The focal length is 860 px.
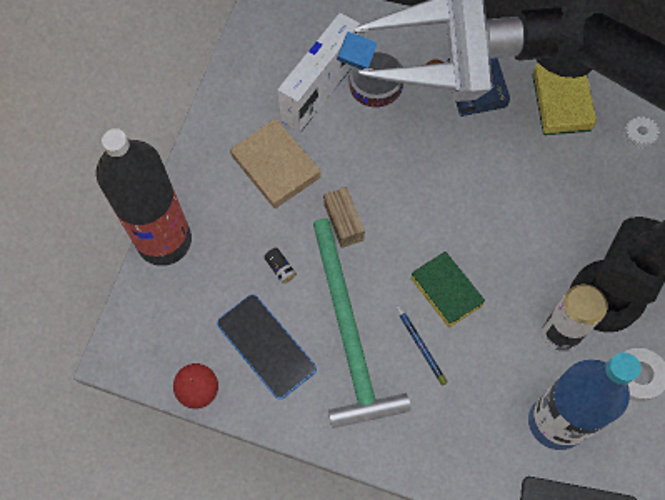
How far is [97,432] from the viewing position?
1880 millimetres

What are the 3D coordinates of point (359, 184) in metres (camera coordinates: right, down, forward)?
(0.039, -0.101, 1.341)

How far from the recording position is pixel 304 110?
52.52 inches

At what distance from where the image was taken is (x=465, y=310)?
1.236m

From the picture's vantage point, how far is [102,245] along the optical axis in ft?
6.735

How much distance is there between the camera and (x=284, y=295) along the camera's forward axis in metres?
1.273

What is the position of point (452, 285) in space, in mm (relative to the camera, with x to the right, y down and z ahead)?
(168, 52, 1250)

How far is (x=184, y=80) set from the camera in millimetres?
2226

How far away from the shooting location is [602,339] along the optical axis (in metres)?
1.245

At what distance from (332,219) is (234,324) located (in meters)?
0.214

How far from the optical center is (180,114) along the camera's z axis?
2188 millimetres

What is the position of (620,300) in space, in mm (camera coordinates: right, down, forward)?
(375, 68, 1184)

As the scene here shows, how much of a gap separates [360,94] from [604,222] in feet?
1.338

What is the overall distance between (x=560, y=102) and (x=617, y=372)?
0.560m

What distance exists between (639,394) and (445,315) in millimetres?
270

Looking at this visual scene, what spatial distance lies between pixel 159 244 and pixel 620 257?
23.96 inches

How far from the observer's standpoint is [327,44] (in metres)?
1.325
